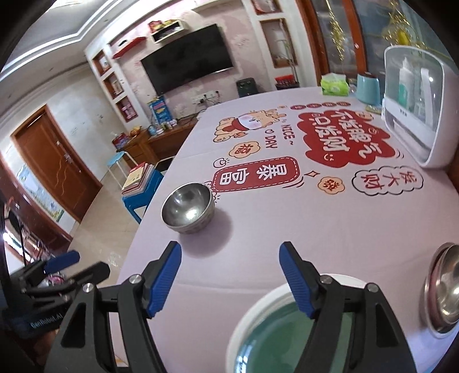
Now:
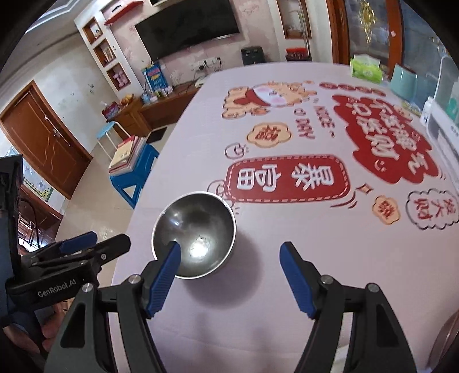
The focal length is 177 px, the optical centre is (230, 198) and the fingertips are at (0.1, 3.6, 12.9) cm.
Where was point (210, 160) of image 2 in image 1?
[202, 169]
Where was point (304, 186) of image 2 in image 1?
[264, 178]
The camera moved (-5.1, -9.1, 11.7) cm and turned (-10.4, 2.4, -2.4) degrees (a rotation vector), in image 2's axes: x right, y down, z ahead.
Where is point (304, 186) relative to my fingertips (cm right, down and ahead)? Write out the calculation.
Match in image 1: (264, 178)
Lens distortion: too large to triangulate
Estimated depth ≈ 25.2 cm
Right of the camera ≈ 11.3 cm
Down from the camera ≈ -1.7 cm
Offset = (right, down, depth) − fingertips = (11.3, -1.7, 25.2) − (0.1, 3.6, 12.9) = (11.2, -5.3, 12.3) cm
Between the fingers? no
